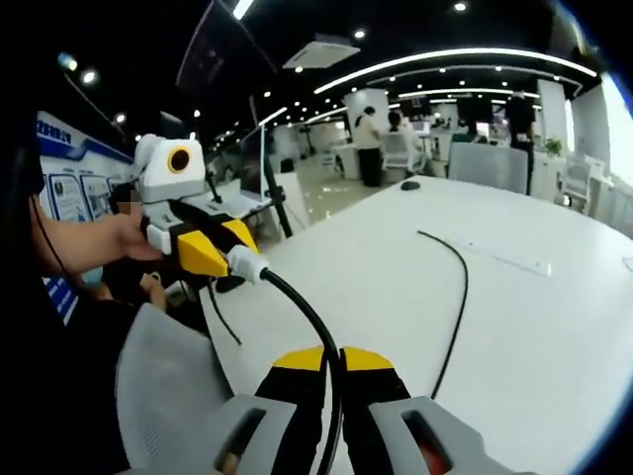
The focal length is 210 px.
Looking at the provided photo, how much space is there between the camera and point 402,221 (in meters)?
0.641

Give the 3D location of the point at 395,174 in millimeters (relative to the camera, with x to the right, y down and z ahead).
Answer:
(1166, -1218, 3297)

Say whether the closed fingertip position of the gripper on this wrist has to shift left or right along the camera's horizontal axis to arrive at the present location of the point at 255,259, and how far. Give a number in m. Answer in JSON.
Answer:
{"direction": "left", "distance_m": 0.053}

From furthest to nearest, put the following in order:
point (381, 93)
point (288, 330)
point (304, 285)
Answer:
point (381, 93) → point (304, 285) → point (288, 330)

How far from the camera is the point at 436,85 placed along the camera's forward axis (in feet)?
12.984

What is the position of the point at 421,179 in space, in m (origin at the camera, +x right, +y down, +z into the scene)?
(0.514, -0.359, 1.010)

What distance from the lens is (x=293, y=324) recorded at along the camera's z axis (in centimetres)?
37.7

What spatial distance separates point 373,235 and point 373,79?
5981mm

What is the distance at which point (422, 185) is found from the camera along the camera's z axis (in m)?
0.916

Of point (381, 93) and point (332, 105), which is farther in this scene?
point (332, 105)

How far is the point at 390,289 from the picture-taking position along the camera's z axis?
1.306 feet

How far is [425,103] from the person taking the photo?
2562 mm

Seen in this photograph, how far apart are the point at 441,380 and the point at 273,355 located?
0.272m

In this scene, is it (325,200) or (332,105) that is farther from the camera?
(332,105)

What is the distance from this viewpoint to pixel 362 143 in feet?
10.488

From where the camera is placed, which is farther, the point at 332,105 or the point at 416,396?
the point at 332,105

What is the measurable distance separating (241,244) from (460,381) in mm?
317

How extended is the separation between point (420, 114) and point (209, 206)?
371.1 centimetres

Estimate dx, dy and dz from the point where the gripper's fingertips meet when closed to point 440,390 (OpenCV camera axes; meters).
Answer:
(0.148, 0.131, 0.074)

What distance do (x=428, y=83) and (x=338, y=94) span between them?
2691 millimetres

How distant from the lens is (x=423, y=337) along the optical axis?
283mm

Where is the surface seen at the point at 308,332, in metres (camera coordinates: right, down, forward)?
(-0.033, 0.154, 0.353)

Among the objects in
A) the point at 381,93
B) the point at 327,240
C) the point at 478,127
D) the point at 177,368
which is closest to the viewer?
the point at 177,368

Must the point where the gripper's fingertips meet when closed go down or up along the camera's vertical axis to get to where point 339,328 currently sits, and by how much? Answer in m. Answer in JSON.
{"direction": "down", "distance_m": 0.082}

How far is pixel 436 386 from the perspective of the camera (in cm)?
20.6

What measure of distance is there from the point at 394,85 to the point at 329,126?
240.1 cm

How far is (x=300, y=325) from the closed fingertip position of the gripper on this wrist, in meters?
0.266
